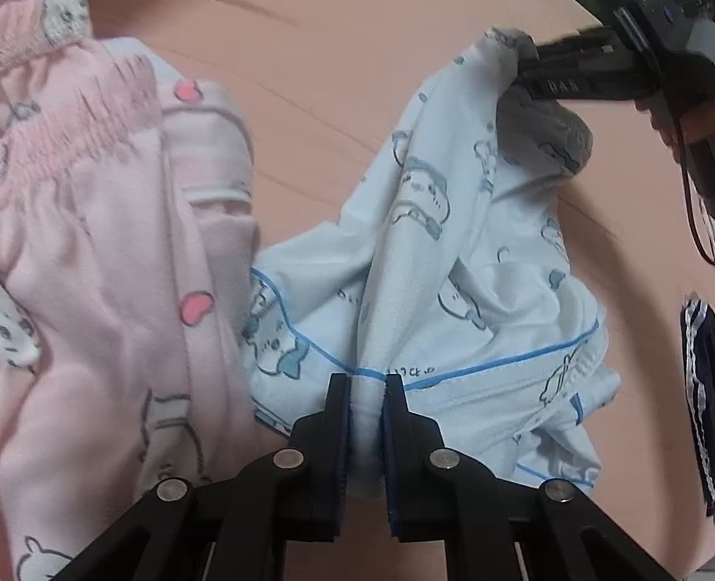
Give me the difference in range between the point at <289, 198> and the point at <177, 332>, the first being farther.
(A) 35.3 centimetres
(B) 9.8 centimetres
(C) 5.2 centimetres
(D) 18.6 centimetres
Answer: B
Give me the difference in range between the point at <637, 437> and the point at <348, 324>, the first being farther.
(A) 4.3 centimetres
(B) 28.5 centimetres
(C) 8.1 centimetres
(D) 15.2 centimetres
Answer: C
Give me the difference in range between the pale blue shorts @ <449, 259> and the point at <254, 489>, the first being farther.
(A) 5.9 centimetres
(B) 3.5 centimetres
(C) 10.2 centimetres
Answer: C
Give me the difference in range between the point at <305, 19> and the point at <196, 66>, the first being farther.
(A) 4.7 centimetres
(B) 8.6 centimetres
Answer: A
